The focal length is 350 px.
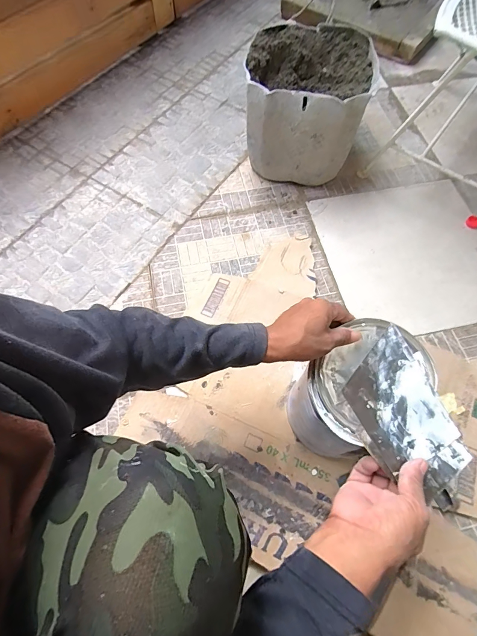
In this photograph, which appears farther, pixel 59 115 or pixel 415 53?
pixel 415 53

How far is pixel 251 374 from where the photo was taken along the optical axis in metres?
0.676

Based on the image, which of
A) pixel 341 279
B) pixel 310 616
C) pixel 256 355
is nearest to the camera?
pixel 310 616

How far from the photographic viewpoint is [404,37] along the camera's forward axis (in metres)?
1.202

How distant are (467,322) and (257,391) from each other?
485 millimetres

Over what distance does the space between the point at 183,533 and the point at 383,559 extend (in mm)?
191

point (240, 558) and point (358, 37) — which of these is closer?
point (240, 558)

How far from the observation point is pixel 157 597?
6.66 inches

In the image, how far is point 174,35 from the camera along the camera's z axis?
1.314 metres

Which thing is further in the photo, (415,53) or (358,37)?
(415,53)

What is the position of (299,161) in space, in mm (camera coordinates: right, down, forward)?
(147, -382, 844)

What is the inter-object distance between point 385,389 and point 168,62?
4.366 feet

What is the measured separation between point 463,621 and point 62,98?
1.533 metres

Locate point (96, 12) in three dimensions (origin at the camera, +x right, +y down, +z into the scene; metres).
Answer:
(-0.429, -0.920, 1.043)

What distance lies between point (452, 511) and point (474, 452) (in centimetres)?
11.7

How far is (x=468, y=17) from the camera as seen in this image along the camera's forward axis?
0.671 m

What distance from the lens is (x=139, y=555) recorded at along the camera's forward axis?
177mm

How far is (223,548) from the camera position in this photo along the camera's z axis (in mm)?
202

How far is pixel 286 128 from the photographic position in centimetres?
77.6

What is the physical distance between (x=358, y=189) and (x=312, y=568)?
90.2 cm

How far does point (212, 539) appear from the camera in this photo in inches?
7.85

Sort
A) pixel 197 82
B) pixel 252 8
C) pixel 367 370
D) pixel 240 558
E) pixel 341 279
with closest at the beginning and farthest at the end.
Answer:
pixel 240 558
pixel 367 370
pixel 341 279
pixel 197 82
pixel 252 8

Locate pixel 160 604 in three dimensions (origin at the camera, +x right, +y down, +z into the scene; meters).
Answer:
(-0.038, 0.139, 0.168)
